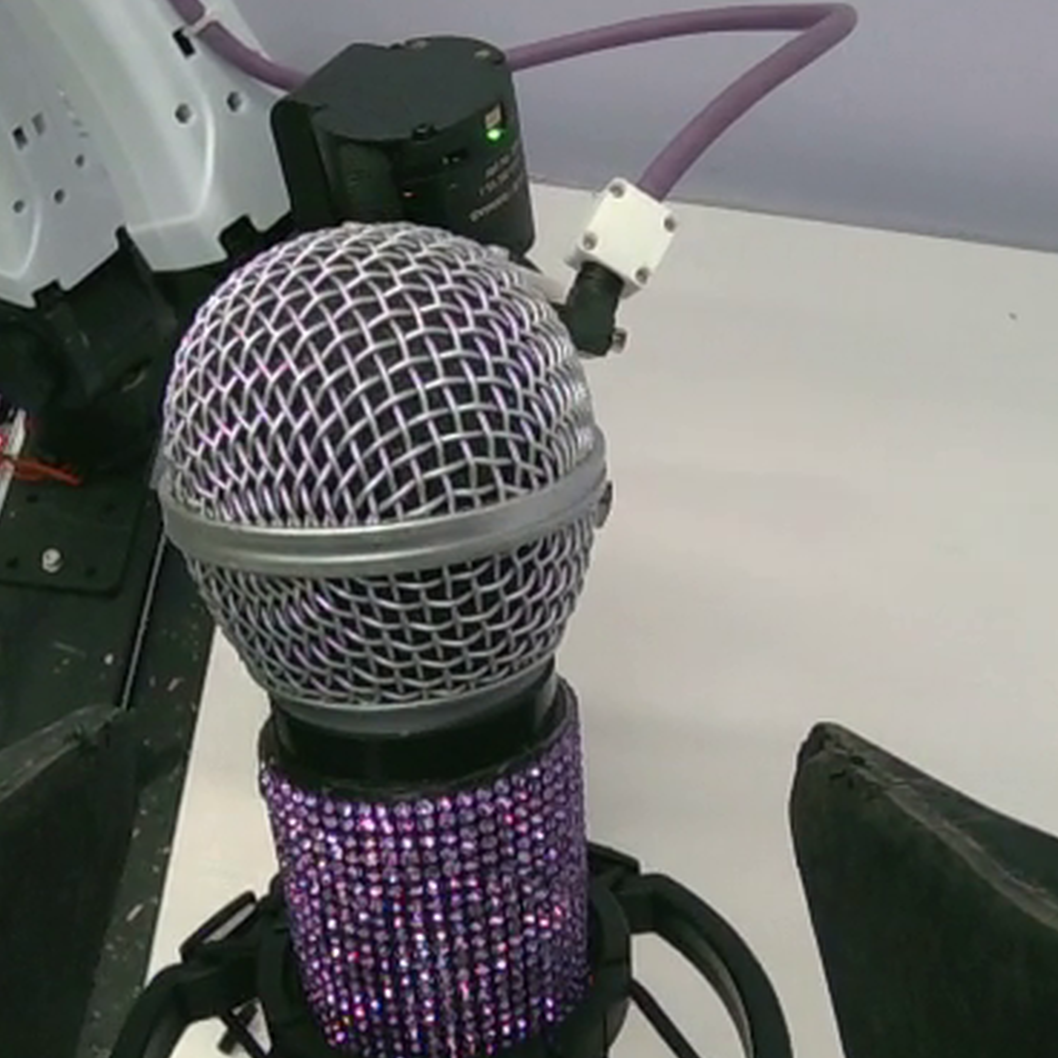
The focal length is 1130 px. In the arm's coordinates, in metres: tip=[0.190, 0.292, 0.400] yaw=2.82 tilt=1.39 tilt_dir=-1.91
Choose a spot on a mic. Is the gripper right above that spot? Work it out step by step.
Mic: at (389, 493)
Going straight down, the gripper lands at: (457, 741)
Error right in the picture ≈ -0.012 m
Error up in the picture ≈ 0.005 m
Picture right, in the arm's axes = (cos(yaw), sin(yaw)) = (cos(2.82), sin(2.82)) = (-0.949, 0.316)
Picture up, in the arm's axes = (-sin(yaw), cos(yaw)) = (-0.316, -0.949)
Move = error right × picture right + error up × picture up = -0.012 × (-0.949, 0.316) + 0.005 × (-0.316, -0.949) = (0.010, -0.009) m
Target = tip + move = (0.190, 0.292) + (0.010, -0.009) = (0.200, 0.283) m
Length of the move = √(0.010² + (-0.009)²) = 0.013 m
Lined up (within 0.02 m)? 0.013 < 0.02, so yes
